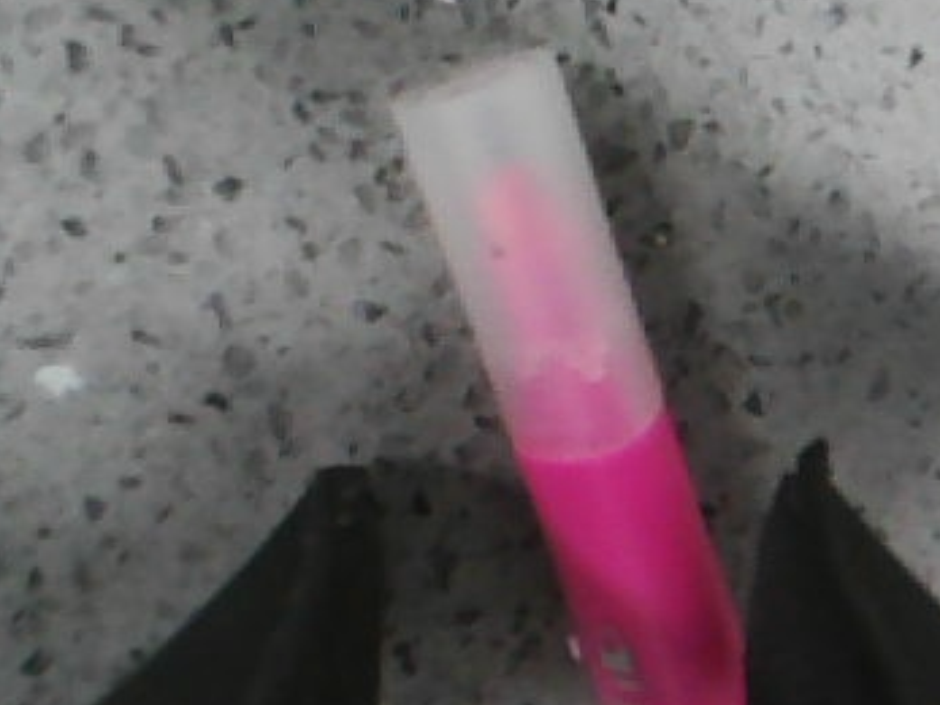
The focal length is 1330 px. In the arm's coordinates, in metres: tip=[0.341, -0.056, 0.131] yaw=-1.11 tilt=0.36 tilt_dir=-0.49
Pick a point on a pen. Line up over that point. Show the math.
Pen: pixel (594, 527)
Going straight down, the gripper lands at: (552, 534)
Offset right in the image ~ 0.004 m
Offset up in the image ~ 0.001 m
Image right, in the arm's axes = (cos(yaw), sin(yaw)) = (cos(-1.11), sin(-1.11)) = (0.445, -0.896)
Image up, in the arm's axes = (-sin(yaw), cos(yaw)) = (0.896, 0.445)
Move = offset right * image right + offset up * image up = 0.004 * (0.445, -0.896) + 0.001 * (0.896, 0.445) = (0.003, -0.003) m
Target = tip + move = (0.341, -0.056) + (0.003, -0.003) = (0.344, -0.059) m
Length of the move = sqrt(0.003**2 + (-0.003)**2) = 0.004 m
Lined up already (within 0.02 m)? 0.004 < 0.02, so yes
